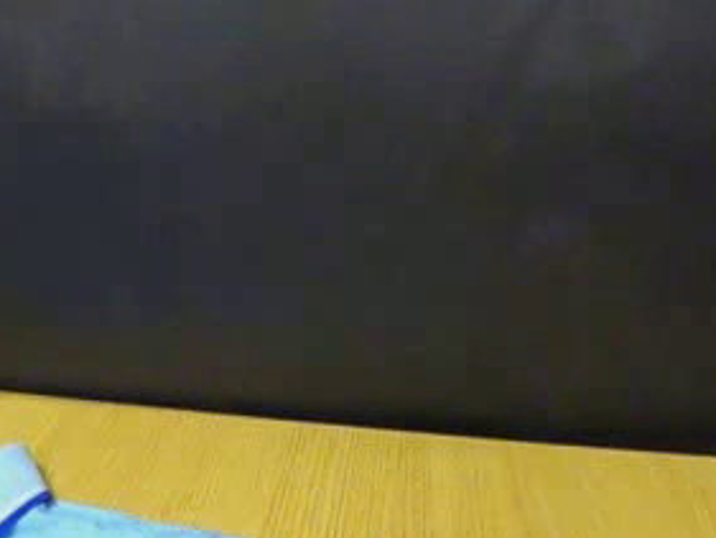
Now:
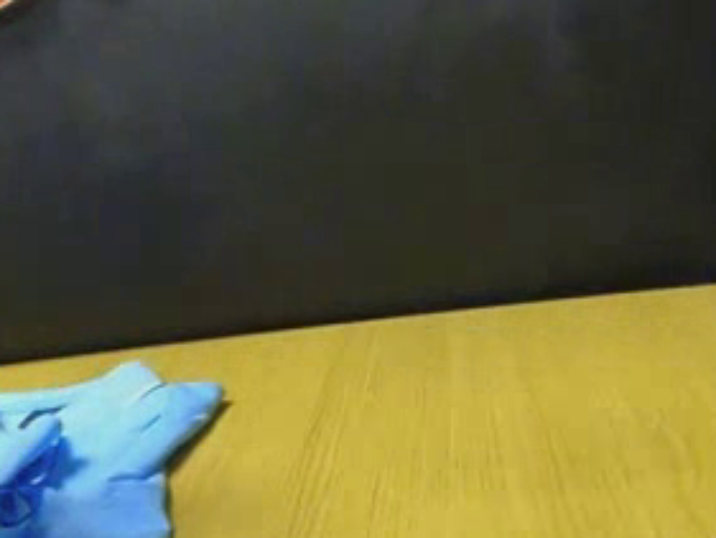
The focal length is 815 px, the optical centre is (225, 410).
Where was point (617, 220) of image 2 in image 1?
[679, 353]
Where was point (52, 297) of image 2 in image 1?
out of view
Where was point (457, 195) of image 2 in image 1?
[490, 284]
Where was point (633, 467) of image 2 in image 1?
out of view
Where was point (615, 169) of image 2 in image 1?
[699, 291]
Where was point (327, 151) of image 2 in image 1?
[331, 192]
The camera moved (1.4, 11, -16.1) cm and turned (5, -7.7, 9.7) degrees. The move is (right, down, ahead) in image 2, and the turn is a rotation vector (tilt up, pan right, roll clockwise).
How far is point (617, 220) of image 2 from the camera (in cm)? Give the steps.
In image 1: (679, 353)
Lens distortion: too large to triangulate
Depth by eye ≈ 54.4 cm
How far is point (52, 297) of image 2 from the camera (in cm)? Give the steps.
In image 1: out of view, so can't triangulate
Depth by eye ≈ 66.5 cm
